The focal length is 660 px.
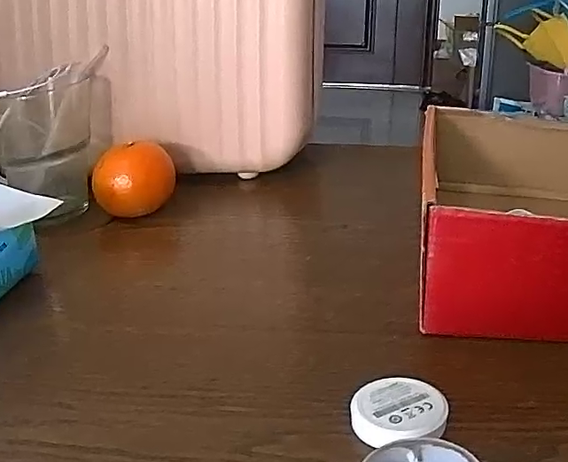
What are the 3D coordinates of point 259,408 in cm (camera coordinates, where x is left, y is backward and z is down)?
(1.2, -28.4, 7.7)

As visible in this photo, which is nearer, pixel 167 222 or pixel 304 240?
pixel 304 240

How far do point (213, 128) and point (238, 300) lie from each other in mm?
208

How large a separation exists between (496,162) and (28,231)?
0.35 metres

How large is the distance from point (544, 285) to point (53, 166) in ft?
1.21

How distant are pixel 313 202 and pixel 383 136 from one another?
123.02 inches

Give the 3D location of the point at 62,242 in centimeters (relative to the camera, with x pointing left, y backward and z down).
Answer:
(16.4, -47.2, 0.3)

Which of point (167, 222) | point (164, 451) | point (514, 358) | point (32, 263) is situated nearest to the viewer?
point (164, 451)

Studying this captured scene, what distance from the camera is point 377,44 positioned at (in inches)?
184.59

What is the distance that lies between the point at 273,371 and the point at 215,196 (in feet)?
0.81

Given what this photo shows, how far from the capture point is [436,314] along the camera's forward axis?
0.32 meters

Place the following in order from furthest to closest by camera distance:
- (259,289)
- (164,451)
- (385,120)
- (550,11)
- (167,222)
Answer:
(385,120), (550,11), (167,222), (259,289), (164,451)

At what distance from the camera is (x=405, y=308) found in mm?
357

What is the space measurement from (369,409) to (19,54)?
17.60 inches

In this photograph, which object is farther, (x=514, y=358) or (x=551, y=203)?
(x=551, y=203)

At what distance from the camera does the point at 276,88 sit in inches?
20.57

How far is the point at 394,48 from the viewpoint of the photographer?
467.3 cm

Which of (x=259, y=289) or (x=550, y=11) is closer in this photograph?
(x=259, y=289)

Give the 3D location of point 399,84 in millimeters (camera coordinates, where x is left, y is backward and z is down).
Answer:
(-800, -4745, -1083)

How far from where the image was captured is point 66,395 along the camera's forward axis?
0.30 metres

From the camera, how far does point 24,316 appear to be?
1.239 feet

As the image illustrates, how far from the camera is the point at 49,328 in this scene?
14.19 inches

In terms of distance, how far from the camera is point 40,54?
0.53m
